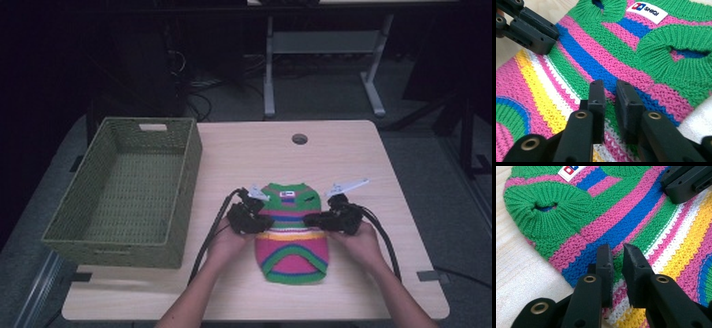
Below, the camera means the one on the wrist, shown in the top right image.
Question: Can you estimate how far point (529, 48) is from the fabric at (603, 51)? Reply in plain English.
Answer: Approximately 3.2 inches.

Question: What distance separates point (611, 80) from point (634, 70)? Reply in plain English.
Answer: Around 0.6 inches.

Question: what is distance between point (565, 28) and point (550, 87)
Reply in plain English.
Answer: 3.1 inches

Question: Give me the range from the camera to point (565, 28). Reply in plain English.
Answer: It's 6.2 inches away.

Question: Estimate the distance between the camera and point (550, 87). Reply in plain English.
Answer: Approximately 4.5 inches.

Question: Is point (634, 70) in excess of 5 inches from the lens? Yes or no?
Answer: no

Question: What's the distance from my viewpoint to the fabric at (603, 51)? Reply in plain English.
Answer: I'd say 4.6 inches.

